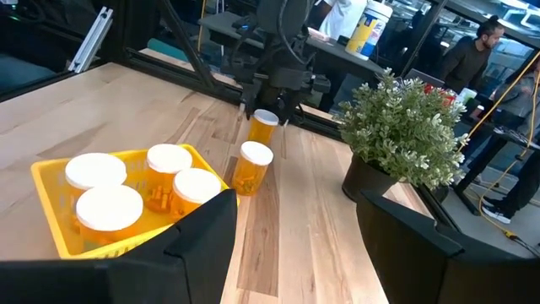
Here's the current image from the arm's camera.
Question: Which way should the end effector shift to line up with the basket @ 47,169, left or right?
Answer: Left

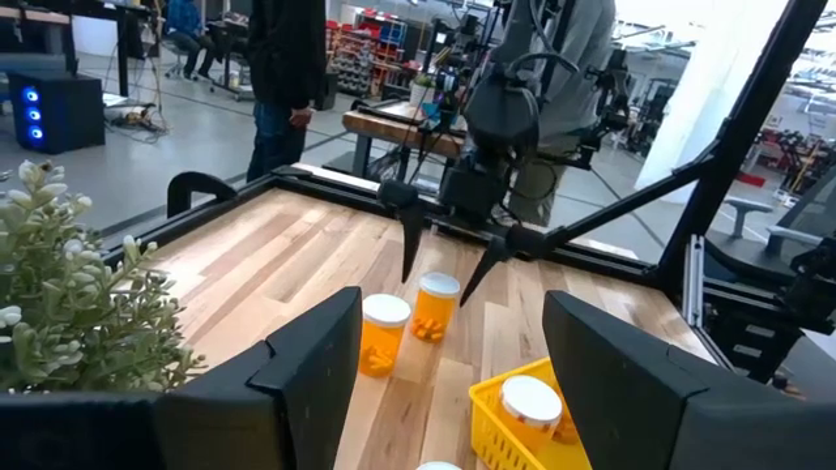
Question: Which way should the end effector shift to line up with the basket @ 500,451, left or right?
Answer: Right

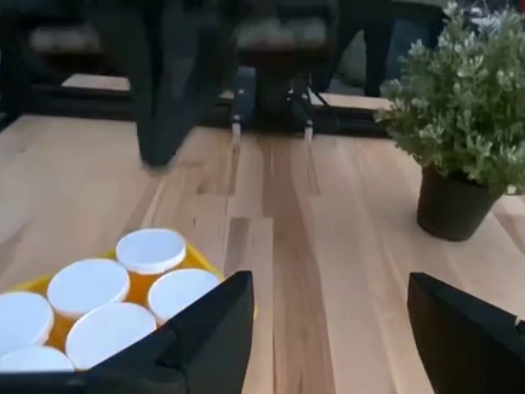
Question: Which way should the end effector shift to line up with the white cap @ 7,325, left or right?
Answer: Left

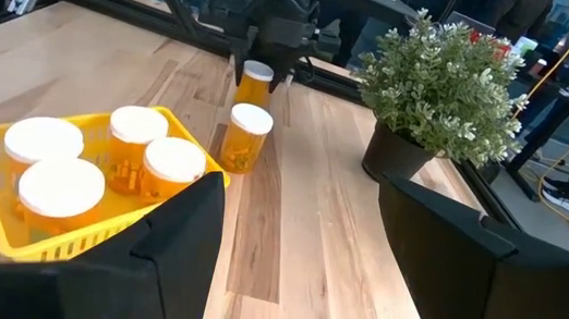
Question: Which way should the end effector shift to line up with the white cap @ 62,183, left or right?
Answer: Left

